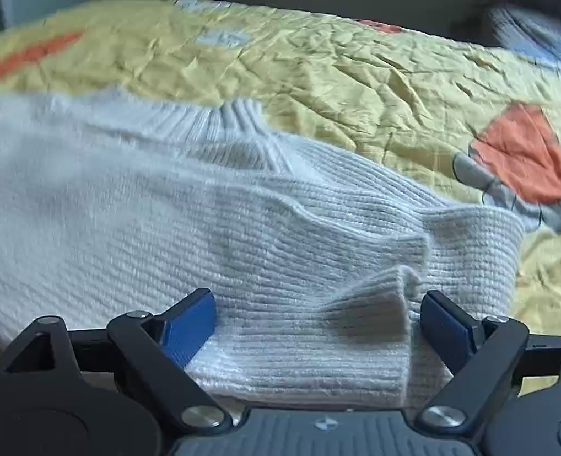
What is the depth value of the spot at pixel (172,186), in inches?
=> Close to 8.1 inches.
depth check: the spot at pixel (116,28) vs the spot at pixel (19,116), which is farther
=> The spot at pixel (116,28) is further away.
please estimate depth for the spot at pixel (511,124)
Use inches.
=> Its depth is about 12.4 inches.
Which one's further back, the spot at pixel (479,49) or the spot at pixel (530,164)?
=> That's the spot at pixel (479,49).
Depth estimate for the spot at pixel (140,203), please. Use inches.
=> Depth: 7.7 inches.
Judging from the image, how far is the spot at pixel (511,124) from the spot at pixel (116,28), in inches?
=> Somewhere around 20.5 inches.
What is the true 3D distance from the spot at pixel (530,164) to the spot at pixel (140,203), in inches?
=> 10.9 inches or so.
